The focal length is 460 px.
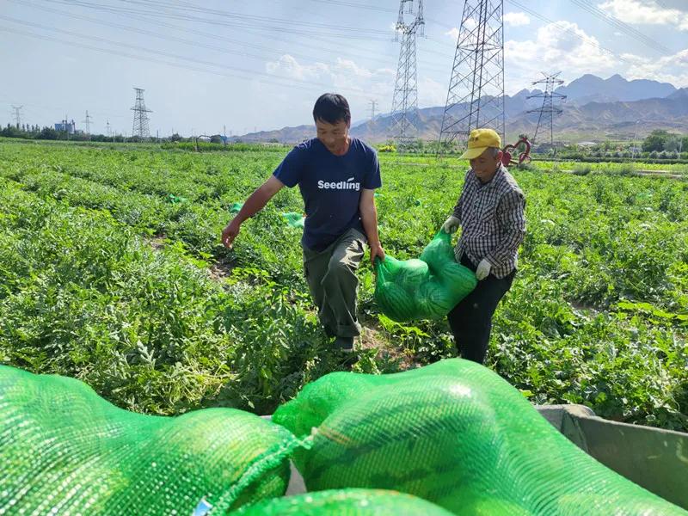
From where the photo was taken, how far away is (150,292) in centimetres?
413

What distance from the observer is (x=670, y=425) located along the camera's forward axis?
272 cm

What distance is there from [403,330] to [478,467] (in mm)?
3038

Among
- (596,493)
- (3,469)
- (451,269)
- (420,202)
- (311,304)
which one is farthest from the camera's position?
(420,202)

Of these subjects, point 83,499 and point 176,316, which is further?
point 176,316

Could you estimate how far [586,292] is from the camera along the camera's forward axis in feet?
18.4

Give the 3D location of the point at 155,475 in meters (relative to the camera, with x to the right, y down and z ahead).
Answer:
(-0.44, 0.51, 1.08)

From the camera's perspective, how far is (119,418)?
4.62 feet

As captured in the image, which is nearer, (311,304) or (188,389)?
(188,389)

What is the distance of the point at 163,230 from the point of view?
26.7 ft

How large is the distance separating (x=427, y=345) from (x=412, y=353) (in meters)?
0.17

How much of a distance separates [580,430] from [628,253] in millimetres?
4773

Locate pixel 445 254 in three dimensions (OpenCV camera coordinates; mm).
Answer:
(703, -27, 3197)

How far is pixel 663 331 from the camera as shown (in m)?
3.98

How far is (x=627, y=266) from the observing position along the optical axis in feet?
19.0

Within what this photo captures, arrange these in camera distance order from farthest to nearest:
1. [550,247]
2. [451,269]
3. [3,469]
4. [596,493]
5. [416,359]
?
1. [550,247]
2. [416,359]
3. [451,269]
4. [596,493]
5. [3,469]

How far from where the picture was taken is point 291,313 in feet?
10.7

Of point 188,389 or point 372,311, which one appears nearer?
point 188,389

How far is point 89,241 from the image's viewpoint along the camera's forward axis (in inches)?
194

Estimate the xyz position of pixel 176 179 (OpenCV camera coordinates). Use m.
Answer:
(-5.35, -2.52, 14.82)

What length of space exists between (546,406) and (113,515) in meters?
1.76

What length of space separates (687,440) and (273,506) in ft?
5.47

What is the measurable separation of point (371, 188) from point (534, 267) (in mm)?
3817
